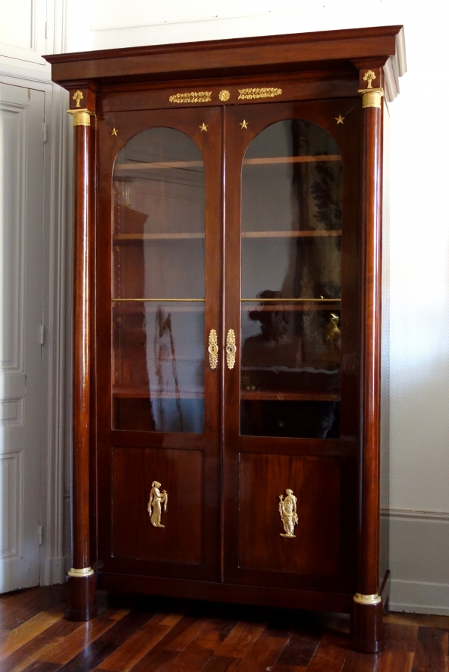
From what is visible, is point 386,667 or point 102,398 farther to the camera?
point 102,398

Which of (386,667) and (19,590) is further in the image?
(19,590)

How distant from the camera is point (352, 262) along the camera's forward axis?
2531mm

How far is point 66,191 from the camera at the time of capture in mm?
3174

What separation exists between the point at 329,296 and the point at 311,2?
1.36 meters

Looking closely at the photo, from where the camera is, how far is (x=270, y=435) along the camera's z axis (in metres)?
2.62

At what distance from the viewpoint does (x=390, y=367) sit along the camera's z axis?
115 inches

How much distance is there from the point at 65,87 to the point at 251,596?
206 cm

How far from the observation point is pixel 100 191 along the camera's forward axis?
9.07 ft

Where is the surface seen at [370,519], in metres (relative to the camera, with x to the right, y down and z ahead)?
(0.51, 0.64, 2.46)

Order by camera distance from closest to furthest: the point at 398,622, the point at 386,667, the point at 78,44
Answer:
the point at 386,667 < the point at 398,622 < the point at 78,44

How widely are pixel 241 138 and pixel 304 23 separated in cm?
78

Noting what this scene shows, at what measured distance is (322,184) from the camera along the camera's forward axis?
2580mm

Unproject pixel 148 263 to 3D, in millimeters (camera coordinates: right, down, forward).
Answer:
(-299, -284, 2766)

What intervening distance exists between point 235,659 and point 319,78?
80.7 inches

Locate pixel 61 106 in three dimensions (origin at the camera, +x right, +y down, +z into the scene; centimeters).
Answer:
(-73, -103, 316)

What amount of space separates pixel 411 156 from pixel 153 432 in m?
1.55

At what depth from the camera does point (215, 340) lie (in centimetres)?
265

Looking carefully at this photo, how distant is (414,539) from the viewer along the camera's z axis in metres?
2.90

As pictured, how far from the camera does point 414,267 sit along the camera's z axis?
2916 millimetres

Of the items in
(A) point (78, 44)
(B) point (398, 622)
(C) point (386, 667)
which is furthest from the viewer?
(A) point (78, 44)

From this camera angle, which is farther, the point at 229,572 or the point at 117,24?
the point at 117,24

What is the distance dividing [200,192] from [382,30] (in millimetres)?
846
